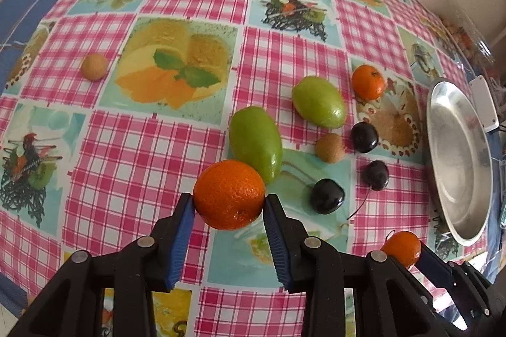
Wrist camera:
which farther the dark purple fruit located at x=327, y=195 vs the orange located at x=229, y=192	The dark purple fruit.
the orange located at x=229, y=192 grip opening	3.7 centimeters.
